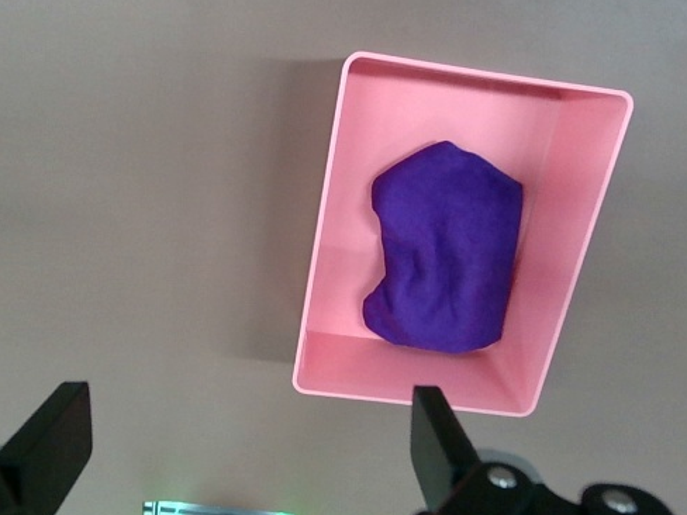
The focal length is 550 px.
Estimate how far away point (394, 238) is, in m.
0.562
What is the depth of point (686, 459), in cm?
67.4
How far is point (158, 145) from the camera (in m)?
0.551
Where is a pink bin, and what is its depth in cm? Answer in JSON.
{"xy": [553, 134], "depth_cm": 55.2}
